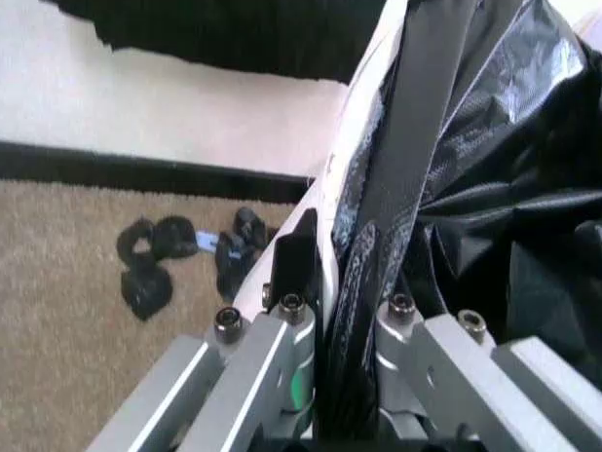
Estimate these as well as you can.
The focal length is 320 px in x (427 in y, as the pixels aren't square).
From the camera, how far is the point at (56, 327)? Roughly 371 mm from the viewpoint.
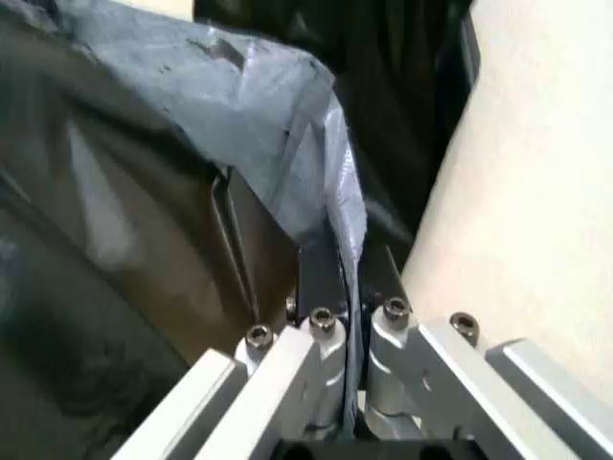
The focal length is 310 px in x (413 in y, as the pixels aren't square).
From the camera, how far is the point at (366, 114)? Roughly 301 mm from the viewpoint.
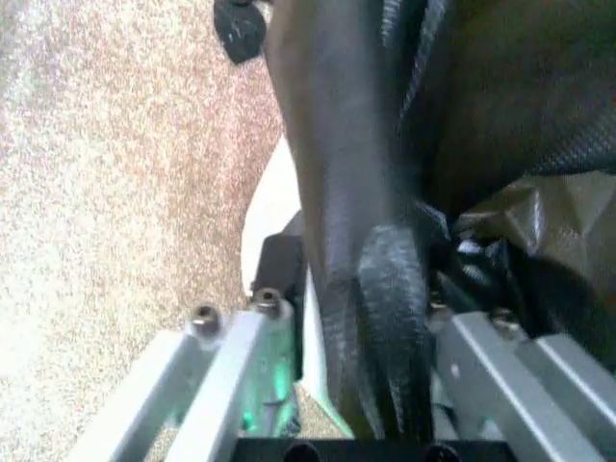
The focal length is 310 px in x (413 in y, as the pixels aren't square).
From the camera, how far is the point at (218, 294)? Roughly 330 mm from the viewpoint.
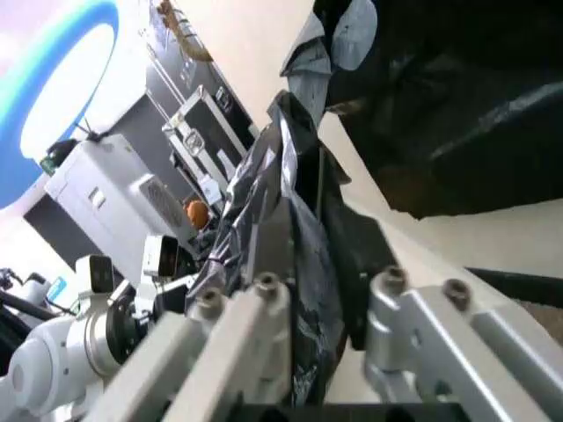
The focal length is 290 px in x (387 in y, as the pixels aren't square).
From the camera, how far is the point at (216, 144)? Roughly 1306 mm from the viewpoint.
